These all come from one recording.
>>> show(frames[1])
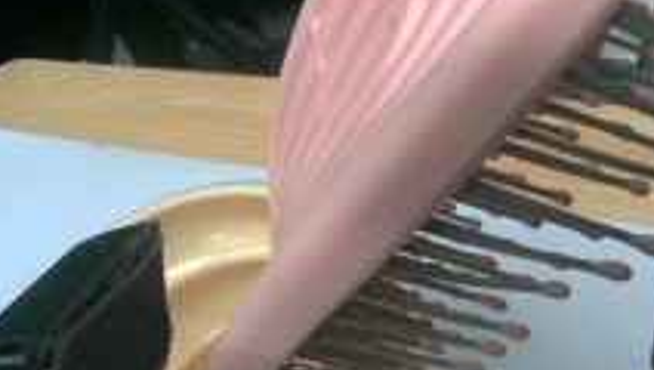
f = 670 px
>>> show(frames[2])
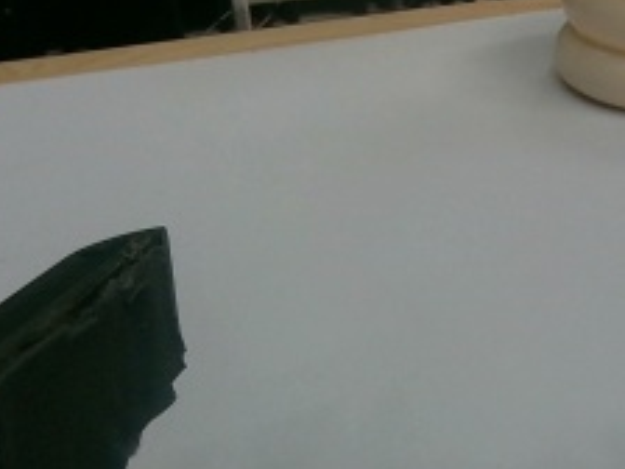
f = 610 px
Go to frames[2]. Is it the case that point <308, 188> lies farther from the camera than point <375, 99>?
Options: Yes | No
No

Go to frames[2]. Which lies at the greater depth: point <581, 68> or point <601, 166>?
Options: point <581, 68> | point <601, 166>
point <581, 68>

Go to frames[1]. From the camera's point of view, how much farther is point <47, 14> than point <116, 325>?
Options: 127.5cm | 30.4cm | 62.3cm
127.5cm

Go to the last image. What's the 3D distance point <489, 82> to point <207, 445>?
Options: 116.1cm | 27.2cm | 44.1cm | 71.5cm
27.2cm

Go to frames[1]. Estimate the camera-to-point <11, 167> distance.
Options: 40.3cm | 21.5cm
40.3cm

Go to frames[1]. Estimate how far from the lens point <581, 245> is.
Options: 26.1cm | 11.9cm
26.1cm

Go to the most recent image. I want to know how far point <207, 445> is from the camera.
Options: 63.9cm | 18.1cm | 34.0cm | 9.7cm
18.1cm

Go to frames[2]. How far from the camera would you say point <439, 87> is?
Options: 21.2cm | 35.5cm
35.5cm

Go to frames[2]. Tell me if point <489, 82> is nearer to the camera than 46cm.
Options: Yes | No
Yes

